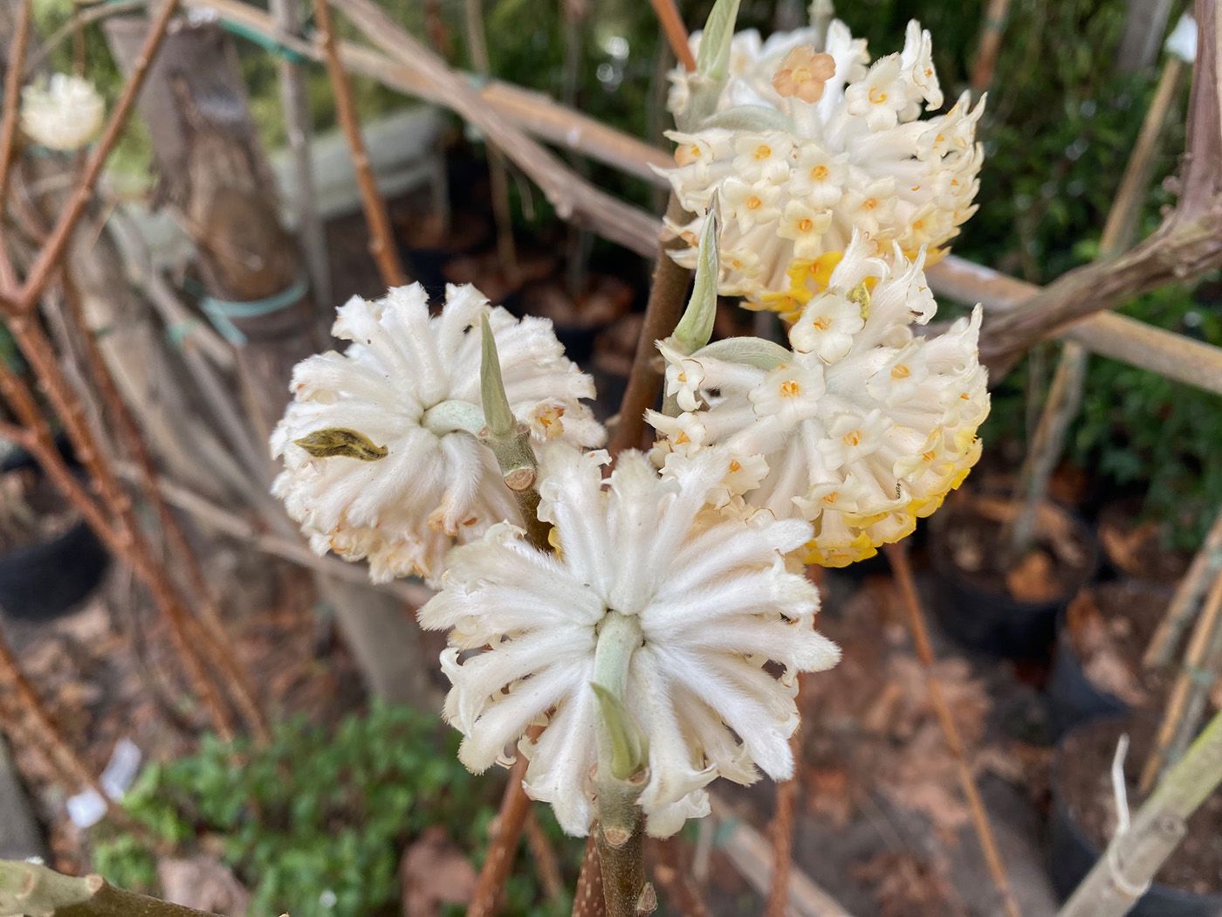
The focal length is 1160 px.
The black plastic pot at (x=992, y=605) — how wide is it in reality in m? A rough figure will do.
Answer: 0.21 meters
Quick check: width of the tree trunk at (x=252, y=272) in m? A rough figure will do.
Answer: 0.08 meters
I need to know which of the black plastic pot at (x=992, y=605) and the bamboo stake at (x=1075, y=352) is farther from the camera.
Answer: The black plastic pot
